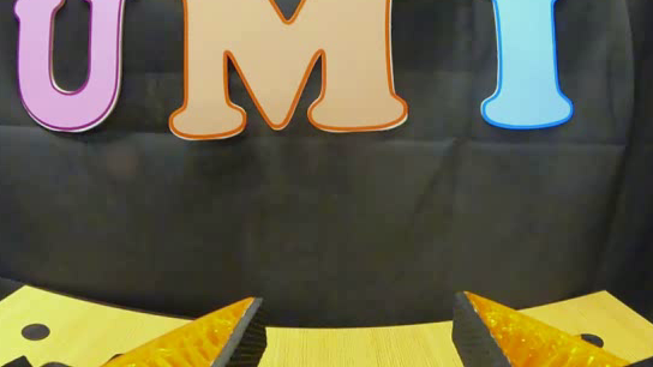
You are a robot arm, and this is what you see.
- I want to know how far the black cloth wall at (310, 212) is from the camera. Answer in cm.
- Close to 57cm.
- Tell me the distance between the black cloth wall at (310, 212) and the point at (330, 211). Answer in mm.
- Somewhere around 30mm.
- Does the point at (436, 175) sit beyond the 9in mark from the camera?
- Yes.
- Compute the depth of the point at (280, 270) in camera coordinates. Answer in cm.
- I'd estimate 59cm.
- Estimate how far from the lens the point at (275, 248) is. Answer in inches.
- Approximately 23in.
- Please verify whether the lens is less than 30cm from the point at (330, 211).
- No.
